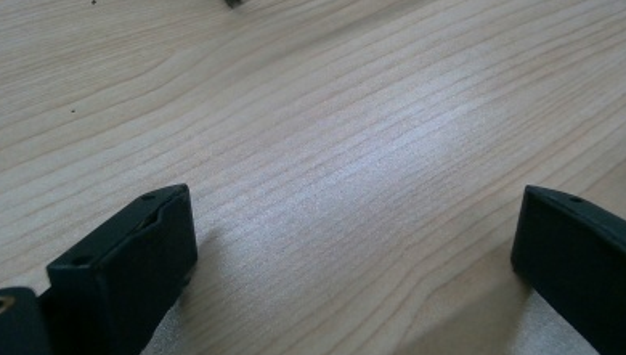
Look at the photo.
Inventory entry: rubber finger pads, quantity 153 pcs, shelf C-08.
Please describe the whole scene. The camera looks down on a pale surface with a wood-grain pattern and a soft patch of reflected light. Two dark gripper fingers come in from the lower left and right sides. The surface is mostly bare, apart from a few tiny dark specks and a small dark thing cut off by the top edge.
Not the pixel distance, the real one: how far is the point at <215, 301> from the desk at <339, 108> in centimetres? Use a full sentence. The Euclidean distance from the point at <215, 301> to the desk at <339, 108> measures 7.3 centimeters.
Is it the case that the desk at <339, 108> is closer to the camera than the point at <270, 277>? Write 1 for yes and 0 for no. 0
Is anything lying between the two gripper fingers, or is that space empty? Empty, only bare surface
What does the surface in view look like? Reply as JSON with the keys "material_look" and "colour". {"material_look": "wood grain", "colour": "light beige"}
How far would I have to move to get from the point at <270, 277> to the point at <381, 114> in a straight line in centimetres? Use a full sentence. The Euclidean distance from the point at <270, 277> to the point at <381, 114> measures 6.5 centimeters.
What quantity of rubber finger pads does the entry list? 153 pcs
